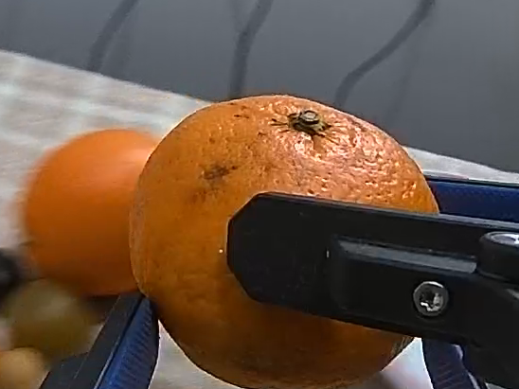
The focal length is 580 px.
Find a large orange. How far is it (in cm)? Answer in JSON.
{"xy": [78, 195], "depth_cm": 19.6}
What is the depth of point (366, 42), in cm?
55.2
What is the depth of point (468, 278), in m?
0.070
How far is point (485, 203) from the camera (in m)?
0.141
